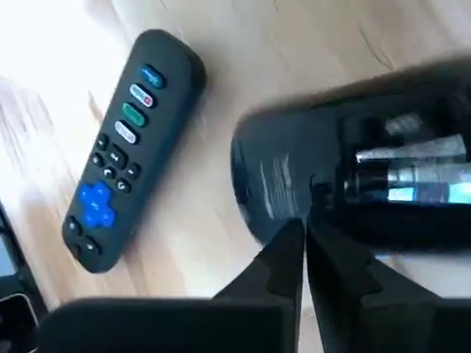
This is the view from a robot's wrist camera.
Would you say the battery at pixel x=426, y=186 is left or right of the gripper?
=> Right.
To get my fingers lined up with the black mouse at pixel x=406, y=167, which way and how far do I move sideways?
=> 2.8 cm right.
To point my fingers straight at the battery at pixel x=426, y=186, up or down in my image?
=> Up.
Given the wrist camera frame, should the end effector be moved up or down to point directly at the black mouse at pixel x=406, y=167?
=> Up.
